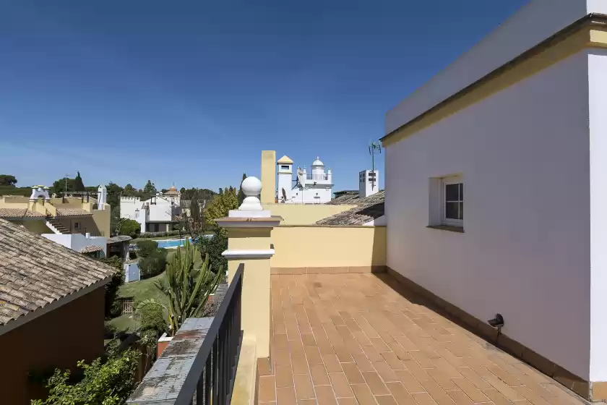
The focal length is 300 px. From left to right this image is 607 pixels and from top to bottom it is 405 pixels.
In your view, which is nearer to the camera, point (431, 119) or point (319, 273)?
point (431, 119)

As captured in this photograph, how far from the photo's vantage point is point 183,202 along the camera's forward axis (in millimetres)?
46781

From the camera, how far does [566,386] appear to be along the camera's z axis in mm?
2576

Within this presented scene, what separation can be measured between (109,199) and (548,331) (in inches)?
2327

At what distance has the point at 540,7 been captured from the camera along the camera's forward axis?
2994 mm

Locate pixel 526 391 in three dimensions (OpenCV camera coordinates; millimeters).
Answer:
(1908, 1617, 2566)

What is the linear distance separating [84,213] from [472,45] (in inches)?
1226

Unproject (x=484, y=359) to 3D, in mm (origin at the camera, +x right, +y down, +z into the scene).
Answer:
(1885, 1629, 3123)

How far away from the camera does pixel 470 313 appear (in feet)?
12.8

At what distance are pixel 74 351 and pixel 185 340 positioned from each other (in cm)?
822

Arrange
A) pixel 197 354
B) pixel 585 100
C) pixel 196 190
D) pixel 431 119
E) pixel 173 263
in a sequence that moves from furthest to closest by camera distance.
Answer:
1. pixel 196 190
2. pixel 173 263
3. pixel 431 119
4. pixel 585 100
5. pixel 197 354

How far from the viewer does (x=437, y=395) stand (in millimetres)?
2547

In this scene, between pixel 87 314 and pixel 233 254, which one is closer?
pixel 233 254

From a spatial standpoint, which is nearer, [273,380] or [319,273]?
[273,380]

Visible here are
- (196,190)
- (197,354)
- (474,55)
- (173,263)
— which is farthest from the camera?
(196,190)

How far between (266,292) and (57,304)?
20.1ft

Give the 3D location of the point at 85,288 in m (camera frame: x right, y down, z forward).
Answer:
(-5.20, 2.04, 7.15)

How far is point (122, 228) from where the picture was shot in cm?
3931

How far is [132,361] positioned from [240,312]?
5.30 m

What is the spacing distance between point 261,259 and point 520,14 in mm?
3773

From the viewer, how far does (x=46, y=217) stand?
21.0m

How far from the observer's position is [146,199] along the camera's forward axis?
2034 inches

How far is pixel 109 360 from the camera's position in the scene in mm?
5938
